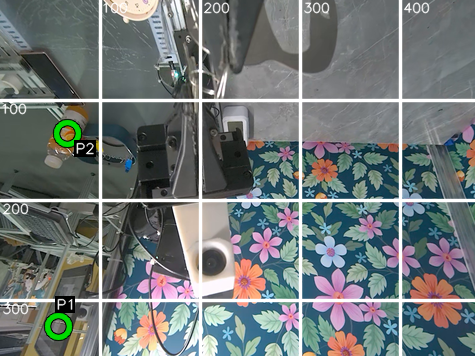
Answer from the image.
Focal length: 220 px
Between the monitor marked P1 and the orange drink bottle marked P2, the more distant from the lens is the orange drink bottle.
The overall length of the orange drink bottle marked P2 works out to 0.206 m.
